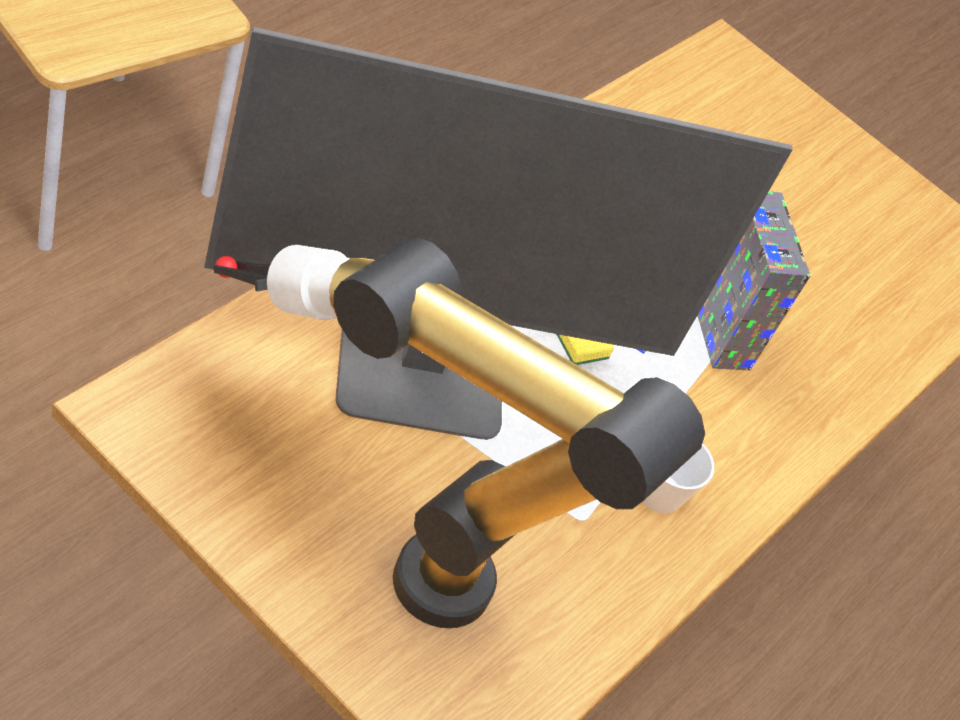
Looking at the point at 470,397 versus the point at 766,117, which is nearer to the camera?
the point at 470,397

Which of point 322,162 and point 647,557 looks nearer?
point 322,162

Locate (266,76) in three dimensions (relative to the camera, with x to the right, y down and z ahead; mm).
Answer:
(-228, -303, 1701)

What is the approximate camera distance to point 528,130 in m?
1.755

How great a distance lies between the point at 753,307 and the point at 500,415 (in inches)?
14.89

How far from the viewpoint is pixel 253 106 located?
5.688 ft

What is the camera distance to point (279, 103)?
5.676 feet

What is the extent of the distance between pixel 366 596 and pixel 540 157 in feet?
1.808

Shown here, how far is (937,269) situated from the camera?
8.275ft

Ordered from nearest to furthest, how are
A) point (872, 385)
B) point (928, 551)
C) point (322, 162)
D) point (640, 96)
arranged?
point (322, 162)
point (872, 385)
point (640, 96)
point (928, 551)

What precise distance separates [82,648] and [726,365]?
1198 millimetres

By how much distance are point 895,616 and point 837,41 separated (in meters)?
1.836

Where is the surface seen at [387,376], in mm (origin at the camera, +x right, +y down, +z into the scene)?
(-120, 22, 2073)

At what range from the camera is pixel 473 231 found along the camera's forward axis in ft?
6.165

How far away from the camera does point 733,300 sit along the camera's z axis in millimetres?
2198

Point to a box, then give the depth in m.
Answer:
(754, 289), 2.139 m

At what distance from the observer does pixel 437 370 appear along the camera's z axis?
6.875 ft

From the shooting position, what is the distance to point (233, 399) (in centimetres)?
199.9
